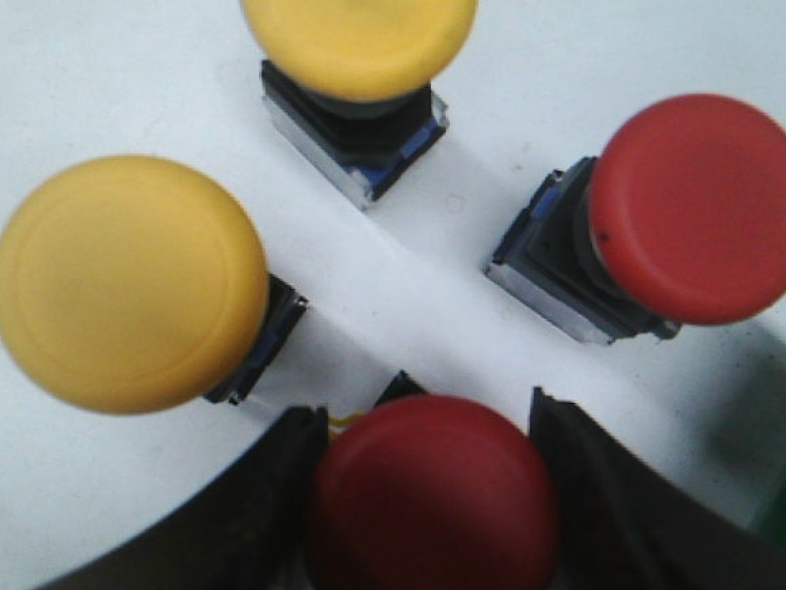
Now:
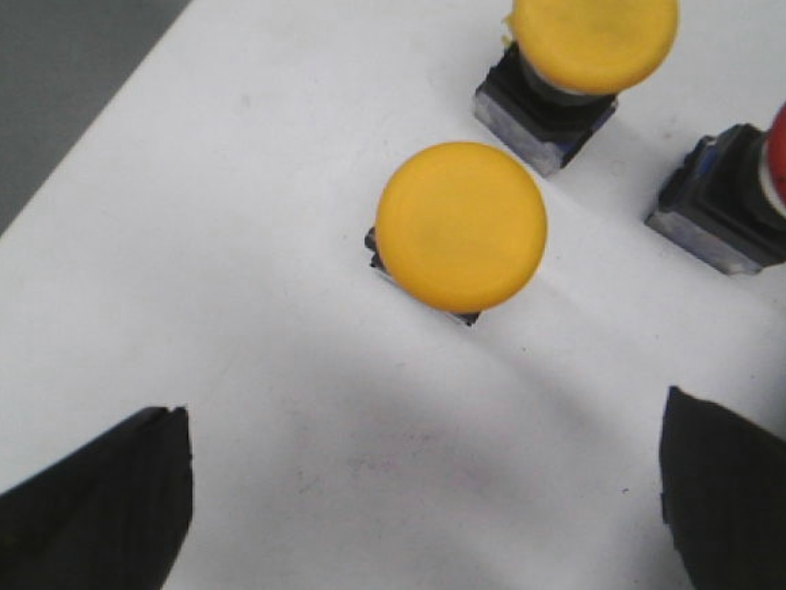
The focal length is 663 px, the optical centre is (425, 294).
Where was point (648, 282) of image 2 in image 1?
[485, 348]
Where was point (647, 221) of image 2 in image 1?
[487, 272]
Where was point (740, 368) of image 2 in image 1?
hidden
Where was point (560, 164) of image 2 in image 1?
[371, 197]
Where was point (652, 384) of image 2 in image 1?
hidden
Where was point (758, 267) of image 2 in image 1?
[609, 339]
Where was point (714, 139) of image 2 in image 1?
[562, 174]
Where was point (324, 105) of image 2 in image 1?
[74, 100]
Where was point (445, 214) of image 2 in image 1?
[98, 264]
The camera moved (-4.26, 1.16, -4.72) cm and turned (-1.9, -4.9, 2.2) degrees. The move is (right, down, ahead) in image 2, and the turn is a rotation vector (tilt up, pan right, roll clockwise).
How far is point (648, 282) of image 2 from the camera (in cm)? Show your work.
Same point in image 1: (485, 348)
Lens distortion: small
Without the rotation = (485, 348) rotated by (1.9, 4.9, -2.2) degrees = (544, 323)
Parallax in x = 544 - 648 = -104 px
Pixels from centre = 544 - 425 = 119 px
Depth = (focal length * move right - pixels from centre * move ahead) / parallax = (663 * (-4.26) - 119 * (-4.72)) / (-104) = (-2824.38 - (-561.68)) / (-104) = -2262.7 / (-104) = 21.8 cm
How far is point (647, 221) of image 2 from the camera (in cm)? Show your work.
Same point in image 1: (487, 272)
Lens distortion: small
Without the rotation = (487, 272) rotated by (1.9, 4.9, -2.2) degrees = (544, 246)
Parallax in x = 544 - 647 = -103 px
Pixels from centre = 544 - 425 = 119 px
Depth = (focal length * move right - pixels from centre * move ahead) / parallax = (663 * (-4.26) - 119 * (-4.72)) / (-103) = (-2824.38 - (-561.68)) / (-103) = -2262.7 / (-103) = 22.0 cm
